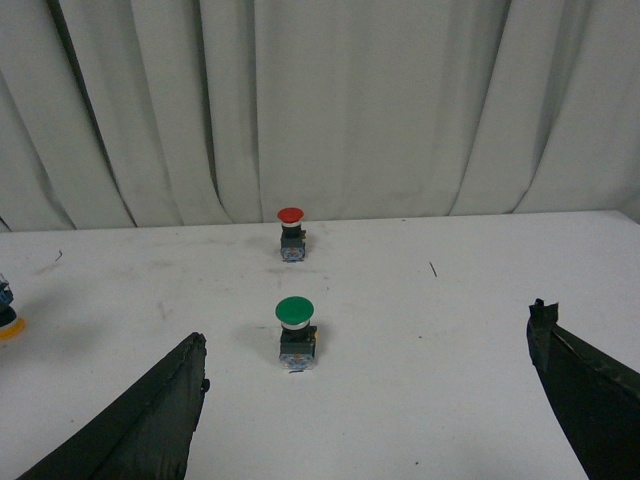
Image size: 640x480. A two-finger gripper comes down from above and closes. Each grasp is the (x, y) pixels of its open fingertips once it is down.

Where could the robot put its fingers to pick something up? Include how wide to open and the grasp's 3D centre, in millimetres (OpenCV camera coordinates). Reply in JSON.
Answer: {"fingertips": [[272, 232], [311, 231]], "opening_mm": 58, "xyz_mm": [-43, -20, 600]}

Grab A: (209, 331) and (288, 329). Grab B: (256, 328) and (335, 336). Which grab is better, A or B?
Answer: B

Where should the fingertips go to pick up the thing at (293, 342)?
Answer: [[267, 331], [323, 330]]

